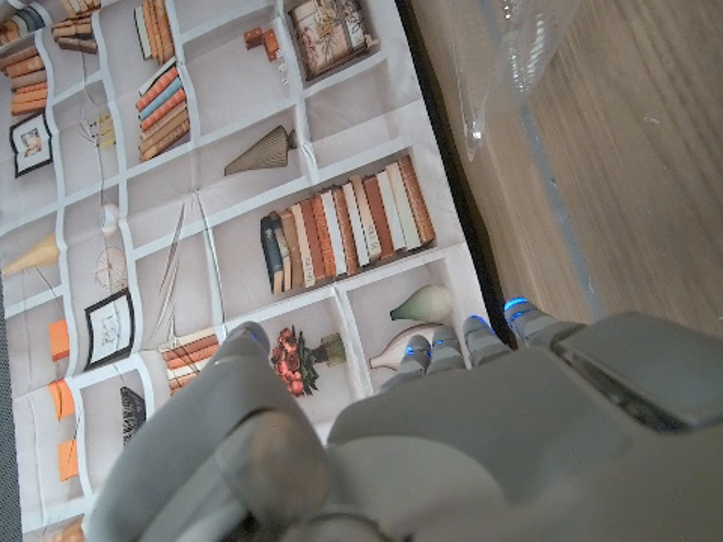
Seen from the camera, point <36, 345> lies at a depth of 0.587 m.
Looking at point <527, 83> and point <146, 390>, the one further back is point <146, 390>.
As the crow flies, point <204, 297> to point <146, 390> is 0.171 m.
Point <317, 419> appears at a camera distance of 0.479 m.
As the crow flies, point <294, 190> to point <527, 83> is 0.393 m.
